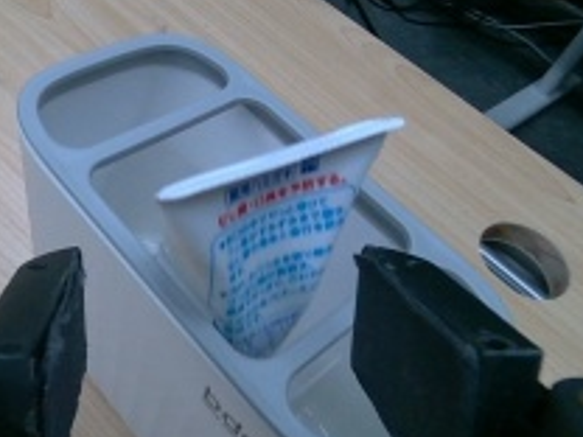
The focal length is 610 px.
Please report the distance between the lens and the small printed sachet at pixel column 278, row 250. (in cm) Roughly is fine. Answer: It's about 14 cm away.
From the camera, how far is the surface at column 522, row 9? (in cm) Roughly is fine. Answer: Roughly 198 cm.
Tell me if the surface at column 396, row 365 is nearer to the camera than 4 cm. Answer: no
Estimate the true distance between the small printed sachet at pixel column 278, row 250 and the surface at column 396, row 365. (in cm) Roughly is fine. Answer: Around 6 cm.
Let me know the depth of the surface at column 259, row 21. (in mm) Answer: Close to 429 mm.
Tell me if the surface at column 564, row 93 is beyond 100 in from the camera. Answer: no
